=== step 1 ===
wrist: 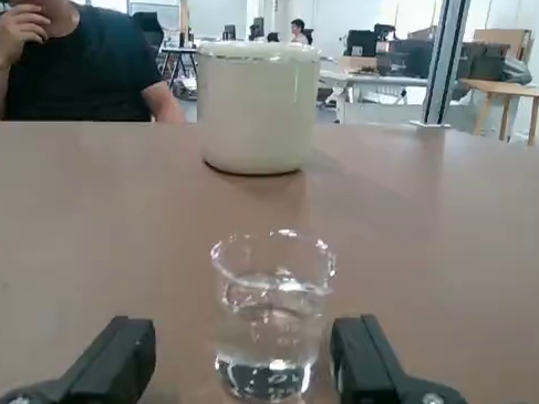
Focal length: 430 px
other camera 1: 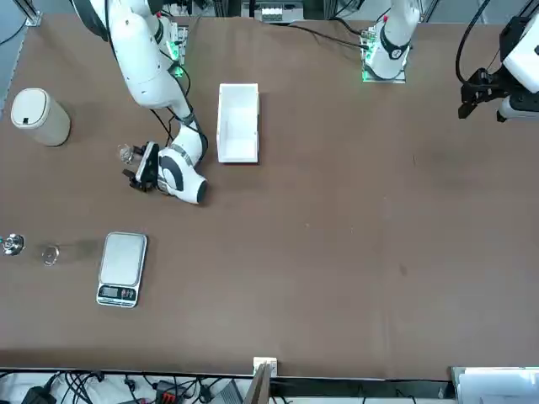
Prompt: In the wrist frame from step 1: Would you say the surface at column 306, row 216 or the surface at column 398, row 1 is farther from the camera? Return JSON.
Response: {"value": "surface at column 398, row 1"}

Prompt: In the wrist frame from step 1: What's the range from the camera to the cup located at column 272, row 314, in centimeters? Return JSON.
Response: {"value_cm": 17.1}

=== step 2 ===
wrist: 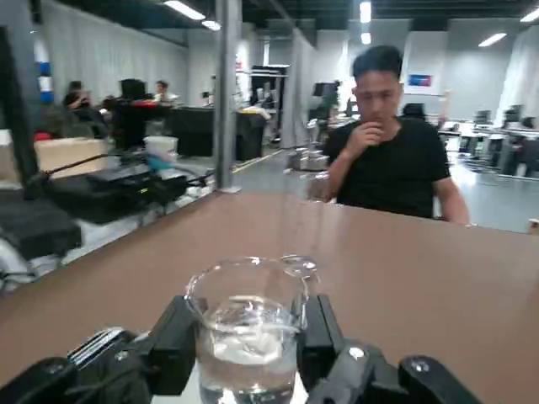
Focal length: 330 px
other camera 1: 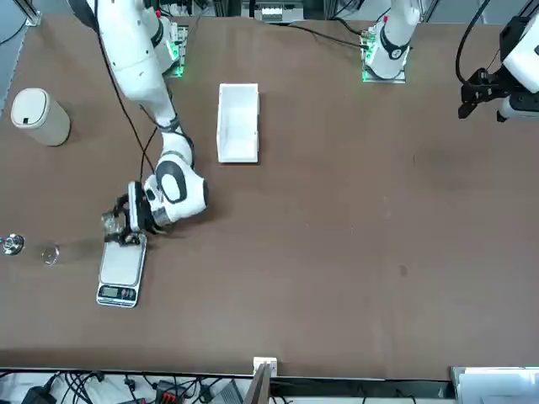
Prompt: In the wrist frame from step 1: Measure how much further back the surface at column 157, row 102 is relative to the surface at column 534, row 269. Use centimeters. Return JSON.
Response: {"value_cm": 92.9}

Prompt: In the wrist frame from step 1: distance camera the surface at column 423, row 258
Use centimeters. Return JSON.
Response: {"value_cm": 31.1}

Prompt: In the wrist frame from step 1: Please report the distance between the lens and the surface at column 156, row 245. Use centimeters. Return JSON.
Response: {"value_cm": 30.4}

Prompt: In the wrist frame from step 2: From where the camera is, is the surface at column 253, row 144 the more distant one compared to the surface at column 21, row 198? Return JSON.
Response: {"value": true}

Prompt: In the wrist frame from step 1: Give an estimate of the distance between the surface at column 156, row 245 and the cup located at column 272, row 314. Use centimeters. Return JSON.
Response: {"value_cm": 15.6}

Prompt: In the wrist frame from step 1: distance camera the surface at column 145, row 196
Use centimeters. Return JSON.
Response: {"value_cm": 39.3}

